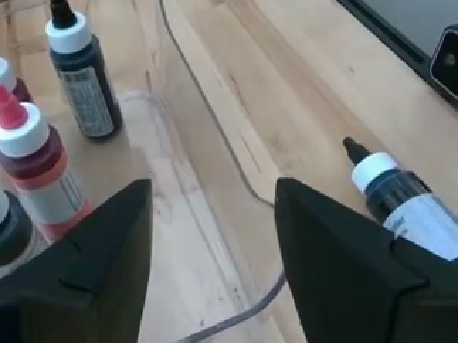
in the cam frame, jaws up or down toward the dark dropper bottle at (409, 210)
Use a full sentence. Answer: To be aimed dead at the dark dropper bottle at (409, 210), I should move in my camera view down.
Identify whether the dark dropper bottle at (409, 210) is left or right of the gripper in the image. Use a full sentence. Answer: To grasp the dark dropper bottle at (409, 210), the jaws have to slide right.
How far must the end effector move forward until its tips are level with the dark dropper bottle at (409, 210)? Use a full sentence. Answer: The approach depth from the fingertips to the dark dropper bottle at (409, 210) is about 4.7 inches.
